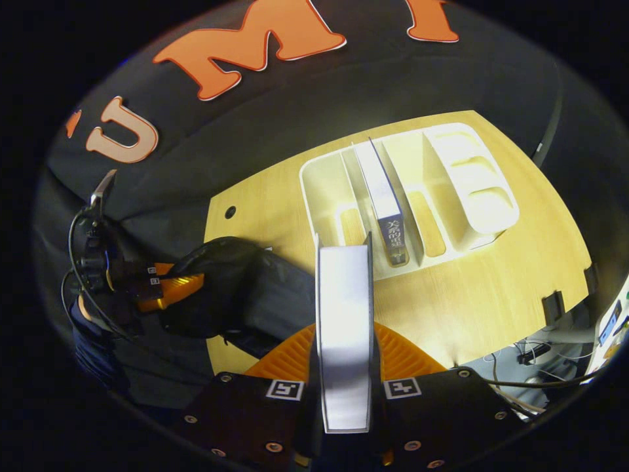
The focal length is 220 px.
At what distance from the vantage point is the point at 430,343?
0.32 meters

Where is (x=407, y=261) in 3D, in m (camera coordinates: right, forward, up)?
(0.189, 0.396, -0.058)

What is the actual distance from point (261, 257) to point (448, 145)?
475mm

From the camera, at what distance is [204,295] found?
328 millimetres

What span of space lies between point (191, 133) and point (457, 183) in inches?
26.40

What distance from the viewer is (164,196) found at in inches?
28.28

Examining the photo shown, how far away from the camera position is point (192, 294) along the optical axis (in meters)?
0.30

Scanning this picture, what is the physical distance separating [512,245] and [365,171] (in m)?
0.37

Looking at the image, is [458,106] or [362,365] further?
[458,106]

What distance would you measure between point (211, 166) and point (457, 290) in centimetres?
81.4

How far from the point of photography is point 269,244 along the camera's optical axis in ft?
1.91

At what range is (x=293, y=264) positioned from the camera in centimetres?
51.8

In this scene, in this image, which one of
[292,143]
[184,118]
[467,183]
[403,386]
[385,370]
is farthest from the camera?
[292,143]

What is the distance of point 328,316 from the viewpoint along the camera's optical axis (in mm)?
120

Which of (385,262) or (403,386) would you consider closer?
(403,386)

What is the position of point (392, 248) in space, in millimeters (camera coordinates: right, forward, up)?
(122, 313, -21)

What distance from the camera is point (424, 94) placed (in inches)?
16.06

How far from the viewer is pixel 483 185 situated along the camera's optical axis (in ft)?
0.79

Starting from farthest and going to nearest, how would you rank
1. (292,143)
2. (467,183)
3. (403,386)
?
(292,143) → (467,183) → (403,386)

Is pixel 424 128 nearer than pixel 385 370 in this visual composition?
No

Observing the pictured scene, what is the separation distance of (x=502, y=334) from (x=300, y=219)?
58.6 cm

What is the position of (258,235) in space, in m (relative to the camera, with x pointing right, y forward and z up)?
(-0.168, 0.616, 0.004)

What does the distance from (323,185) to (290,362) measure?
41.1 cm
